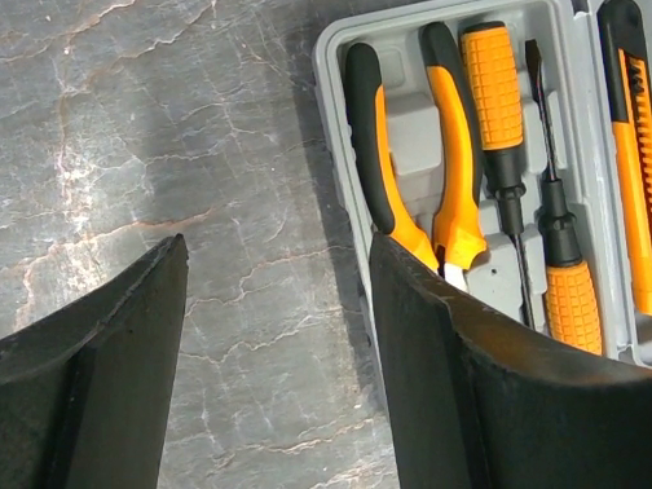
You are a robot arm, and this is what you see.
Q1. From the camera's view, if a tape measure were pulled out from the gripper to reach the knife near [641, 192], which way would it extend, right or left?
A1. Right

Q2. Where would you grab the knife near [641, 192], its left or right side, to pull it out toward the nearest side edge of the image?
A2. Right

